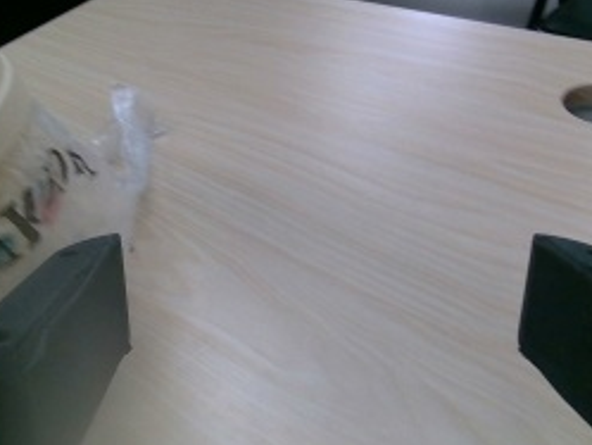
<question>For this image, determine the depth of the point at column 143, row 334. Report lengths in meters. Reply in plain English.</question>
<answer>In camera coordinates, the point at column 143, row 334 has a depth of 0.270 m.</answer>
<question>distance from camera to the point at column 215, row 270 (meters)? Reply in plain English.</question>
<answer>The point at column 215, row 270 is at a depth of 0.295 m.</answer>
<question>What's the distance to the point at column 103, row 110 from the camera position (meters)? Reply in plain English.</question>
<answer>From the viewpoint of this photo, the point at column 103, row 110 is 0.432 m away.</answer>
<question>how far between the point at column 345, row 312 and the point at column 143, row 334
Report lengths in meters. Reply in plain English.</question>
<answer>The actual distance between the point at column 345, row 312 and the point at column 143, row 334 is close to 0.107 m.</answer>
